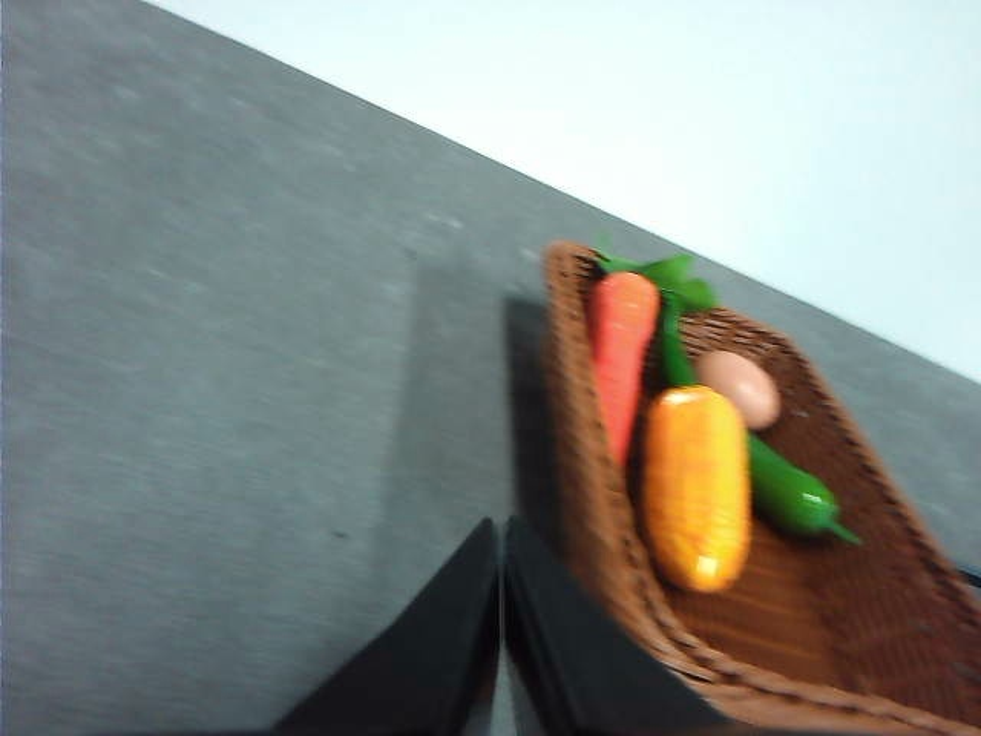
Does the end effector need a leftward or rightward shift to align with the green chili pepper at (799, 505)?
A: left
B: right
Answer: B
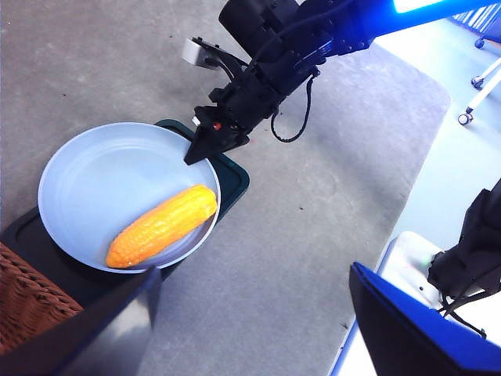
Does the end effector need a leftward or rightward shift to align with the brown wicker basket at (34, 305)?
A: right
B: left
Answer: B
